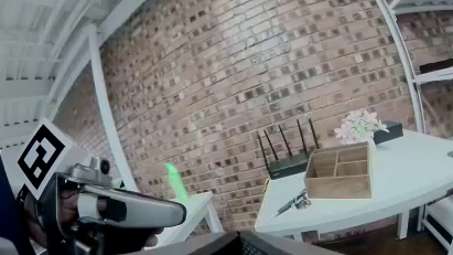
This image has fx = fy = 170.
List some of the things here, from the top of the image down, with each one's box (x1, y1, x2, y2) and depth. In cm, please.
1. white flower bouquet: [335, 109, 388, 145], 55.7 cm
2. black box: [374, 121, 403, 145], 63.8 cm
3. wooden compartment box: [304, 144, 375, 199], 44.6 cm
4. bright green object: [165, 163, 188, 203], 85.2 cm

